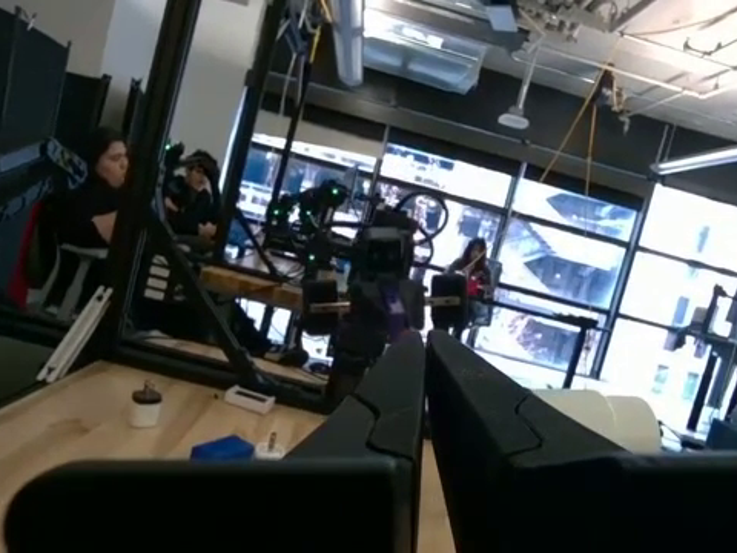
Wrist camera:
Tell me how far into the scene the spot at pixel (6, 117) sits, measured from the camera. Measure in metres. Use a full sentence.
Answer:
The spot at pixel (6, 117) lies at roughly 2.798 m from the camera.
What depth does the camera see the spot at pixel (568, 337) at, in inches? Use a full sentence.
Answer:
Looking through the camera, the spot at pixel (568, 337) is about 167.0 in away.
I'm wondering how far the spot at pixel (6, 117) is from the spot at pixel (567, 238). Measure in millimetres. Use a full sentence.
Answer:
The distance separating the spot at pixel (567, 238) and the spot at pixel (6, 117) is roughly 4036 mm.
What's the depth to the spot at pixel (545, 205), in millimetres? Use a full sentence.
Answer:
The distance from the camera to the spot at pixel (545, 205) is 4269 mm.
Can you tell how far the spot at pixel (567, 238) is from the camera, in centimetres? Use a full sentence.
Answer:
The camera is separated from the spot at pixel (567, 238) by 426.5 cm.
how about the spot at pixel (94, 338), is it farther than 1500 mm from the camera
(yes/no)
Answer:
No.
